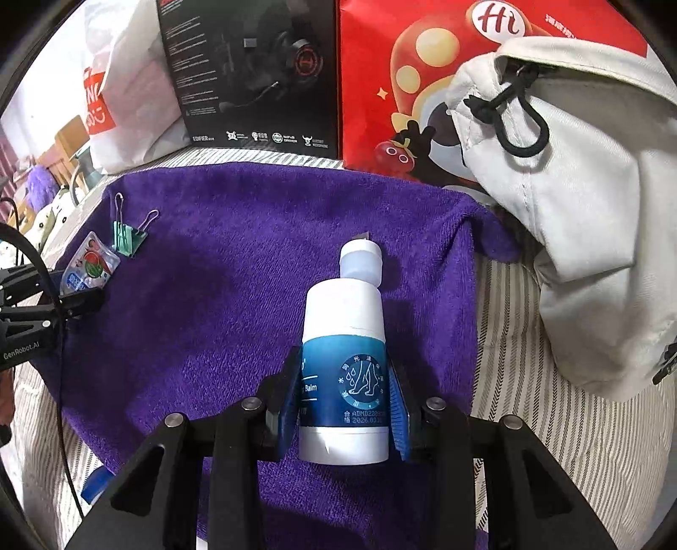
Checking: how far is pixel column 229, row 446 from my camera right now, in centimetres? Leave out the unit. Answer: 5.5
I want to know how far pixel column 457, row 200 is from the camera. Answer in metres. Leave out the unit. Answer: 0.136
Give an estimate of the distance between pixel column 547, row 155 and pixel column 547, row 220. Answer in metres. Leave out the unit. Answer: 0.026
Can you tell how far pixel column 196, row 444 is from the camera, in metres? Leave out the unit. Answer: 0.061
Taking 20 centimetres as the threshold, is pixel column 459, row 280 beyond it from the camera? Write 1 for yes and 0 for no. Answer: 0
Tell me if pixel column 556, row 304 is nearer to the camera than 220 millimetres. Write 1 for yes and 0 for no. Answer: 1
